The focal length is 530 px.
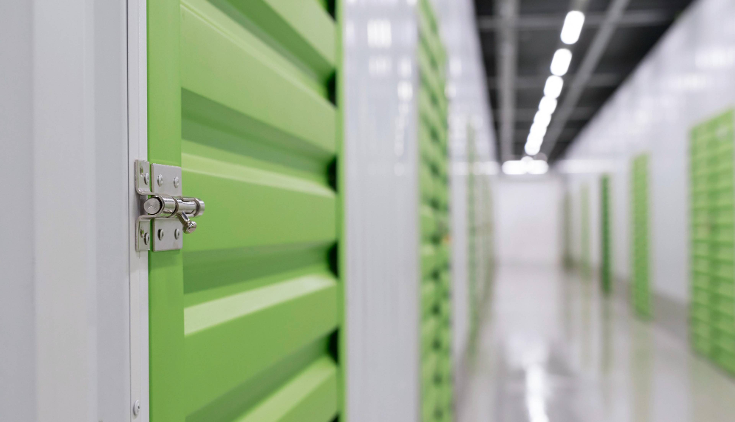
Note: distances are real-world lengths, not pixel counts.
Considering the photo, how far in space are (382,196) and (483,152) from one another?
8.06 meters

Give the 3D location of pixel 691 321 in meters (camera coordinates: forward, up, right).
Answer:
(6.29, -1.32, 3.86)

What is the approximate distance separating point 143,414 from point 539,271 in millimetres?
18425

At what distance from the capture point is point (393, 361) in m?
1.89

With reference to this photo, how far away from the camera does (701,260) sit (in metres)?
6.04

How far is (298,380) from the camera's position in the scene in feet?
3.53

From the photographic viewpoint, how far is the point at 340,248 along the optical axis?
1.32m

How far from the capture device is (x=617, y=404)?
413cm

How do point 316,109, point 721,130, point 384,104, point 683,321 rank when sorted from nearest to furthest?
point 316,109 < point 384,104 < point 721,130 < point 683,321

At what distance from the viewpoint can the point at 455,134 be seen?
173 inches

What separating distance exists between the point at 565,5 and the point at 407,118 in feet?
19.5

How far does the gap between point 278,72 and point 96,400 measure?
2.09 ft

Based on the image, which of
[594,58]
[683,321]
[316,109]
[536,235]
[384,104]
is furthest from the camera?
[536,235]

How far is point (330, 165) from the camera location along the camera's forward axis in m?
1.31

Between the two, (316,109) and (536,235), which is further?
(536,235)

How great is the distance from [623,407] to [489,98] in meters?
8.79

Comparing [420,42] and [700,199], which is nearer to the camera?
[420,42]

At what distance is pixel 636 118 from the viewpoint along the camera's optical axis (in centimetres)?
937

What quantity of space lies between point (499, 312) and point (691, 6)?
5166mm

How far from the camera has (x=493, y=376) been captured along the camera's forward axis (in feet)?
16.4

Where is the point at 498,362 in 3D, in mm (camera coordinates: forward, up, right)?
(5520, -1588, 1368)

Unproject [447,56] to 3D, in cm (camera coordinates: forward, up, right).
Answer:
(371, 109, 56)

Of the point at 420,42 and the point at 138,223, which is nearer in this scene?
the point at 138,223
